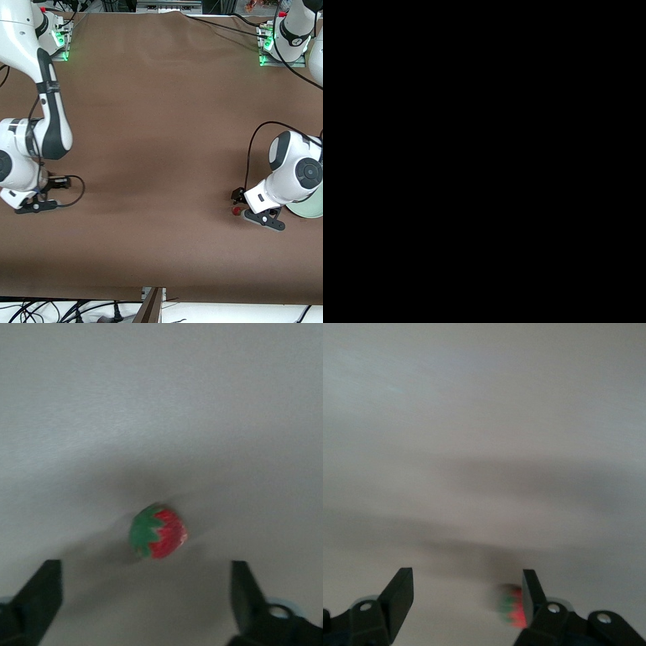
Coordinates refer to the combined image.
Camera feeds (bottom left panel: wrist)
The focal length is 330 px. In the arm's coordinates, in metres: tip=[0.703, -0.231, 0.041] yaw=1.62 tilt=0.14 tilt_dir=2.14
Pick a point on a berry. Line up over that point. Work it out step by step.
Berry: at (158, 531)
Spot straight below the gripper: (143, 553)
Error right in the image ≈ 0.009 m
Error up in the image ≈ 0.014 m
Image right, in the arm's axes = (cos(yaw), sin(yaw)) = (cos(1.62), sin(1.62)) = (-0.049, 0.999)
Image up, in the arm's axes = (-sin(yaw), cos(yaw)) = (-0.999, -0.049)
Move = error right · image right + error up · image up = 0.009 · (-0.049, 0.999) + 0.014 · (-0.999, -0.049) = (-0.014, 0.008) m
Target = tip + move = (0.703, -0.231) + (-0.014, 0.008) = (0.689, -0.223) m
Distance to move = √((-0.014)² + 0.008²) = 0.016 m
Lined up already (within 0.02 m)? 0.016 < 0.02, so yes
